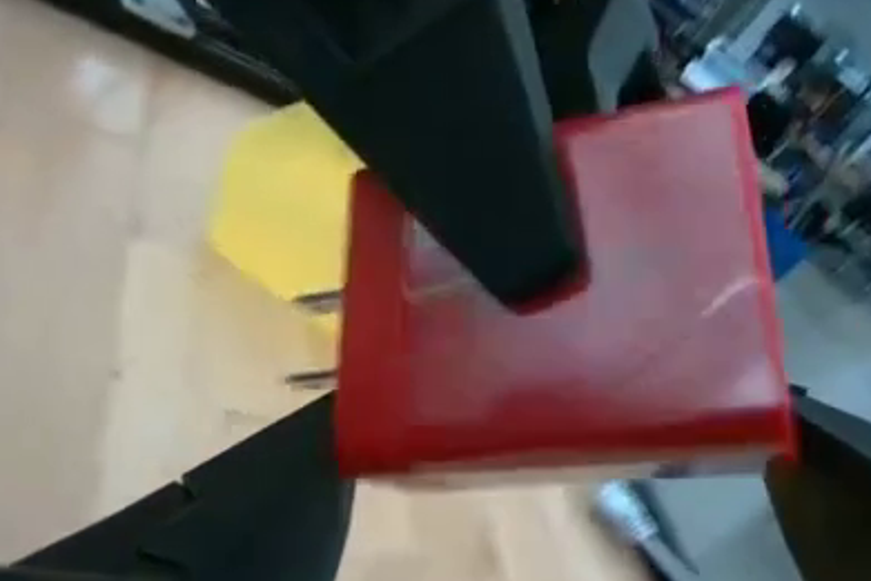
(1) In the wrist camera, up or down from the end effector centerline, how far is the red block at pixel (627, 372) in mm?
Solution: 17mm up
(2) Estimate the left/right move needed to align the gripper with the red block at pixel (627, 372). [mm]
Solution: 6mm to the right
